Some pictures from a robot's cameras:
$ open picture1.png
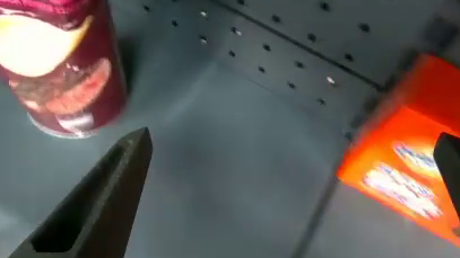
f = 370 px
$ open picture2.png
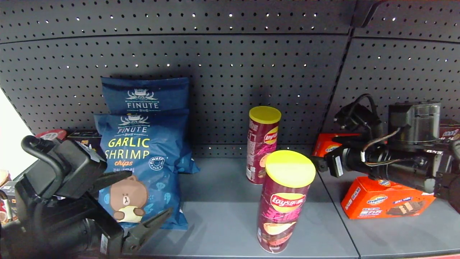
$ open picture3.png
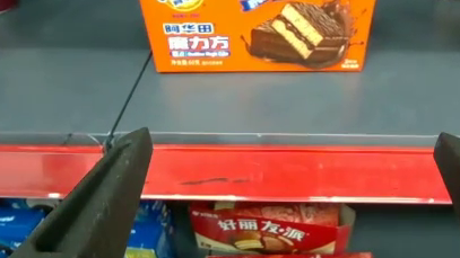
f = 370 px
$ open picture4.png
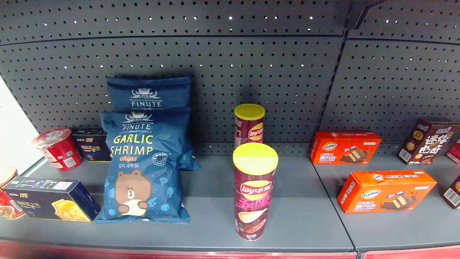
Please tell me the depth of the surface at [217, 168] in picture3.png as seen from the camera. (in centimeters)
Approximately 26.6 cm.
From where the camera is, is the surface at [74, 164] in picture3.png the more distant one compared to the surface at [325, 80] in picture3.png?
Nope.
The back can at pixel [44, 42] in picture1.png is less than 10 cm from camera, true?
Nope.
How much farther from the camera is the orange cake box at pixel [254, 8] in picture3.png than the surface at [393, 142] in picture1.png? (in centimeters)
8.6 cm.
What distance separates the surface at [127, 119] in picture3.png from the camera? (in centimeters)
Approximately 28.8 cm.
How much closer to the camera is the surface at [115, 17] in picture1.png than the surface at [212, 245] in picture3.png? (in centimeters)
31.6 cm.
